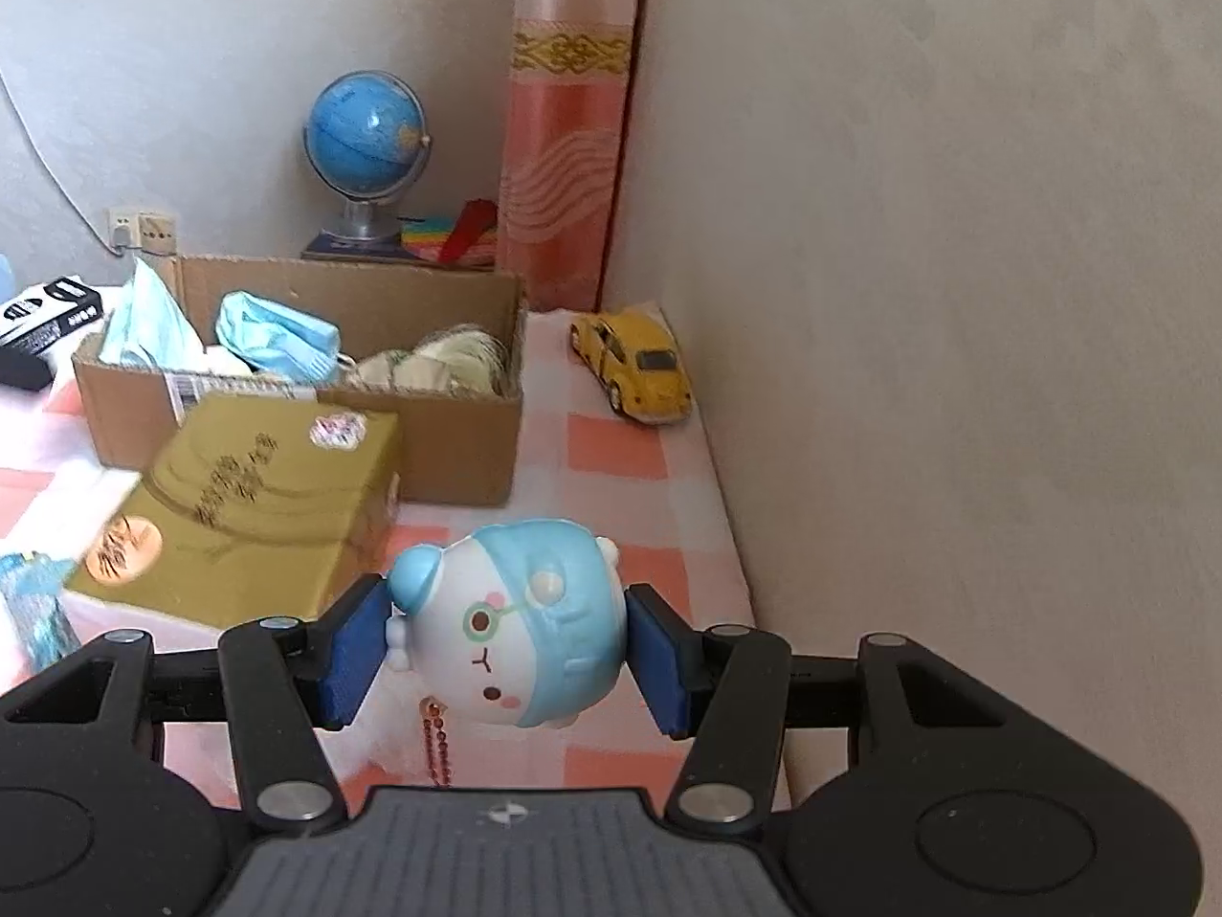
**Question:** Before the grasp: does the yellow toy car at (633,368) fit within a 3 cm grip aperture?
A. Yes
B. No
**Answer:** B. No

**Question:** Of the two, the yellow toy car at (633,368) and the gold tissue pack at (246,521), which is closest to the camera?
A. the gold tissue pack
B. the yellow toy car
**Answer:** A. the gold tissue pack

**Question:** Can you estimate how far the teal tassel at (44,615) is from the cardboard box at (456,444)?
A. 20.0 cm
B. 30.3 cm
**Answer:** A. 20.0 cm

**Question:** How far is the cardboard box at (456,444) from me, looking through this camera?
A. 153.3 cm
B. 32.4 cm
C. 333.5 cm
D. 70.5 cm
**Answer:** B. 32.4 cm

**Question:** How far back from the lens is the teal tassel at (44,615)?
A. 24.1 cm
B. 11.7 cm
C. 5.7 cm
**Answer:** A. 24.1 cm

